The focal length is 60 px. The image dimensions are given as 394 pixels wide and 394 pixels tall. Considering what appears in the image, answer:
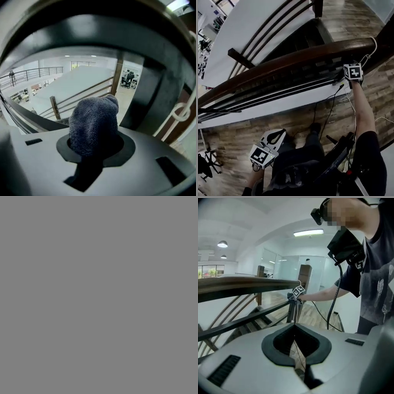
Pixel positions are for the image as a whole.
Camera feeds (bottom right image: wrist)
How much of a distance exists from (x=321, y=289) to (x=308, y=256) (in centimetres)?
159.1

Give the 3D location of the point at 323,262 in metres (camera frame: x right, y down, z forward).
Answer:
(1.146, -1.425, 2.115)

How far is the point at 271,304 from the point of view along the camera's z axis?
1.989 metres

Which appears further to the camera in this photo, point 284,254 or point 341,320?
point 284,254

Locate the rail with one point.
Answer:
(228, 287)

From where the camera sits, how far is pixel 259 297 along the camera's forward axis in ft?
5.142

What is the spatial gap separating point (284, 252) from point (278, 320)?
3576mm

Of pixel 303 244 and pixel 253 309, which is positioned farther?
pixel 303 244

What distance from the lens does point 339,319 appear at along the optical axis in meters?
1.698

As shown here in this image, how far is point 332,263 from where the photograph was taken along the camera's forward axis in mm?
2004

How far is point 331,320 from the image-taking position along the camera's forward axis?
67.62 inches

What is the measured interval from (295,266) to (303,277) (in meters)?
2.279

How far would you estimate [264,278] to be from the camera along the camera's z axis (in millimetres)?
263

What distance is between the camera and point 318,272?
2296 millimetres

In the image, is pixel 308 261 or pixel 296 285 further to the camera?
pixel 308 261

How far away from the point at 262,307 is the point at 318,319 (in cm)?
178.5

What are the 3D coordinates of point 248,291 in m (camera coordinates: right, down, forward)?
(-0.214, -0.021, 0.214)

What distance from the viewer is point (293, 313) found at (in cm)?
73.1
